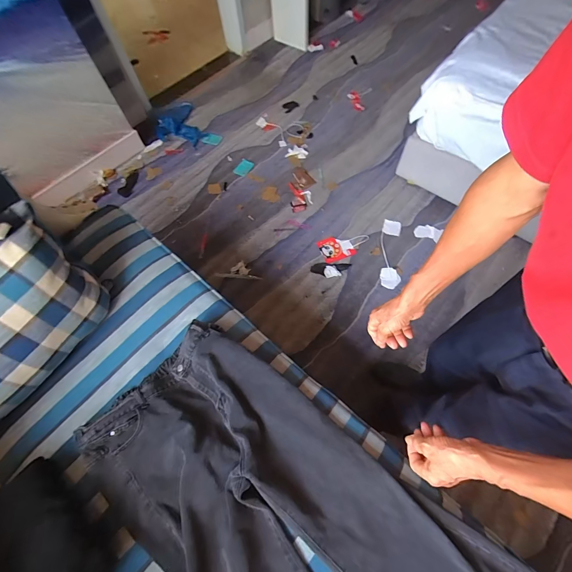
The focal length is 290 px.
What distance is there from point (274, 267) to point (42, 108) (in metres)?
1.077

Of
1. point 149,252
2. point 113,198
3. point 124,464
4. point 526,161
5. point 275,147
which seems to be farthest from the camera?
point 275,147

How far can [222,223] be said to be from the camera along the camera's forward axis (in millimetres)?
1430

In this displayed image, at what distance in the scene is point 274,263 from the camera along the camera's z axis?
4.441 ft

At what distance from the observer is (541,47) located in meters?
1.051

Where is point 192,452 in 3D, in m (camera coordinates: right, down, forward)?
(-0.198, 0.353, 0.625)

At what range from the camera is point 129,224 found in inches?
36.80

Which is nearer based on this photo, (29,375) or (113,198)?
(29,375)

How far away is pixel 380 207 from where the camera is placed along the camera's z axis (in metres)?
1.442

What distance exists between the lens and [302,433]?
0.662 metres

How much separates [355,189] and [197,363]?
1178mm

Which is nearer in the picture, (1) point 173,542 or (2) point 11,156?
(1) point 173,542

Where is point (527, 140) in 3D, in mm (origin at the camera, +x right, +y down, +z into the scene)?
(232, -140, 283)

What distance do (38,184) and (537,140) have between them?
1.691 meters

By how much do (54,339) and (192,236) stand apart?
0.806 m

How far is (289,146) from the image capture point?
166.3 centimetres

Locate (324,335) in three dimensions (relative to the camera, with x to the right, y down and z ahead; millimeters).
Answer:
(155, 198, 1184)

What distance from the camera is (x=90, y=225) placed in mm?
932

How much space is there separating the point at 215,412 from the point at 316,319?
620mm

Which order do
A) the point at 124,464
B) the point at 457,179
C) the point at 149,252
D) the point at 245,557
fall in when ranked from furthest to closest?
1. the point at 457,179
2. the point at 149,252
3. the point at 124,464
4. the point at 245,557

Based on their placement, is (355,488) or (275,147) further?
(275,147)

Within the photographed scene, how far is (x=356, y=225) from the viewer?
55.55 inches

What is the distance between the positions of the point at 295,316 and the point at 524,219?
935 mm
